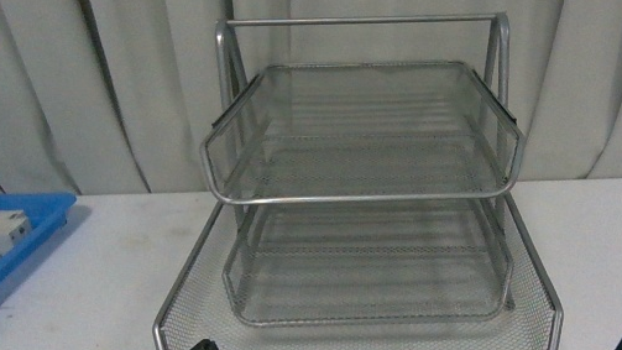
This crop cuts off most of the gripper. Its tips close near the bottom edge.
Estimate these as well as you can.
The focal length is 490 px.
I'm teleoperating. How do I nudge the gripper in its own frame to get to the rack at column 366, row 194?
0.003 m left, 0.091 m down and 0.257 m forward
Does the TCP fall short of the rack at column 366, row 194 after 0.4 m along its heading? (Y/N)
N
